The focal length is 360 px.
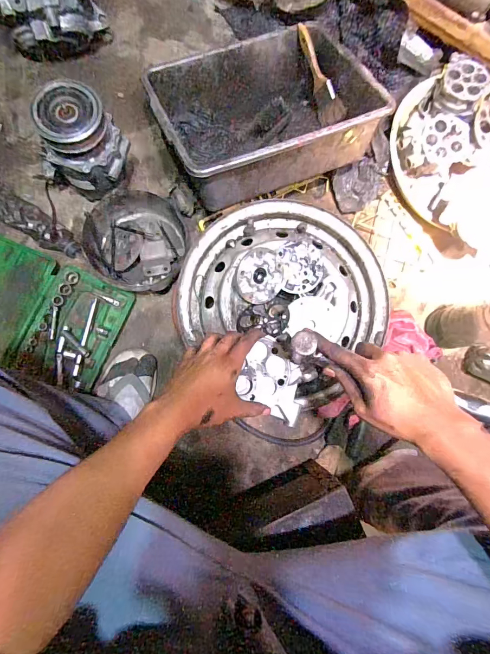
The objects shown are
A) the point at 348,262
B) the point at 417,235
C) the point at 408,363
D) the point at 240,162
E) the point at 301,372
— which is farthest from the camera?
the point at 417,235

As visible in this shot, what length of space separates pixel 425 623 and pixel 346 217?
69.2 cm

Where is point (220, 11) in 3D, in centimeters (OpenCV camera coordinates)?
(-5.5, -72.4, 82.5)

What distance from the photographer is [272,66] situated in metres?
0.746

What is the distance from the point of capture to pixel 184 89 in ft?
2.356

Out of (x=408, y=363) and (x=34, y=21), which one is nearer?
(x=408, y=363)

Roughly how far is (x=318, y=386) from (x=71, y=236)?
0.550m

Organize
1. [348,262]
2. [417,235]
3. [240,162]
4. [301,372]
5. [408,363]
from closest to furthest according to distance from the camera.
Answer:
[408,363], [301,372], [240,162], [348,262], [417,235]

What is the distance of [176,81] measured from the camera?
705 millimetres

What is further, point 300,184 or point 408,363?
point 300,184

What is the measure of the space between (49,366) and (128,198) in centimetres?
35.5

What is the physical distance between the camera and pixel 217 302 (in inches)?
23.94

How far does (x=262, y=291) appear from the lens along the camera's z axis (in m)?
0.593

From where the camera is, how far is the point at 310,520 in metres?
0.500

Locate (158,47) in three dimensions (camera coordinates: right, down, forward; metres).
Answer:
(-0.197, -0.633, 0.814)

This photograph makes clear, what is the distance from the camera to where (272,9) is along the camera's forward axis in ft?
2.567

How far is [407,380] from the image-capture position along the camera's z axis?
36.4cm

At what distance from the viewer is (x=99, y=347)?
0.682 metres

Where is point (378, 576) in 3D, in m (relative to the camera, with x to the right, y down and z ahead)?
(0.138, 0.259, 0.374)

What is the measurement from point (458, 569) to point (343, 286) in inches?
15.92

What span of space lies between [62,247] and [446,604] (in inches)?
30.16

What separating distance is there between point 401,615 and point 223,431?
41.5cm
